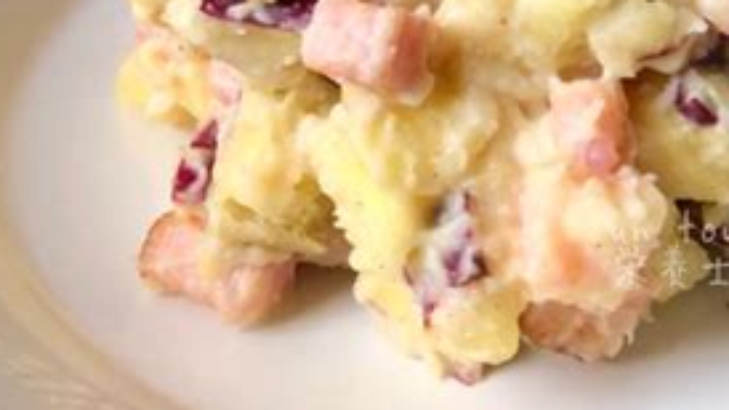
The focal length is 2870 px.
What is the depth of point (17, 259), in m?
0.369
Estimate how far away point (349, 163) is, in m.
0.351
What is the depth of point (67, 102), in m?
0.402
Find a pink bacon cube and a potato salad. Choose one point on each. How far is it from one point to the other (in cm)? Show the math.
Pink bacon cube: at (190, 278), depth ≈ 36.1 cm
Potato salad: at (520, 25), depth ≈ 34.9 cm
Gap in the image plane ≈ 5.2 cm
Depth gap = 36.1 − 34.9 = 1.2 cm
Straight-line distance = √(gap in the image plane² + depth gap²) = √(5.2² + 1.2²) = 5.3 cm
